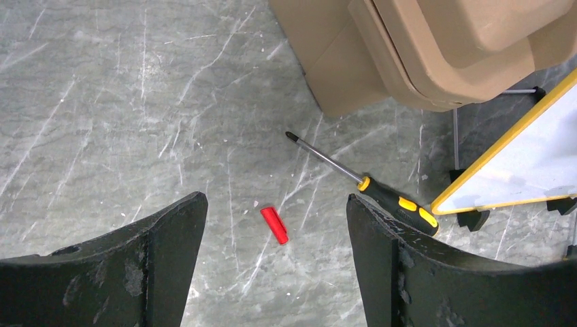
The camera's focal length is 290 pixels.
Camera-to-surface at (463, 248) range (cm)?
Approximately 36.3 cm
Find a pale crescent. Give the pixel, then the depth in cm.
I can't tell, because I don't see any pale crescent.
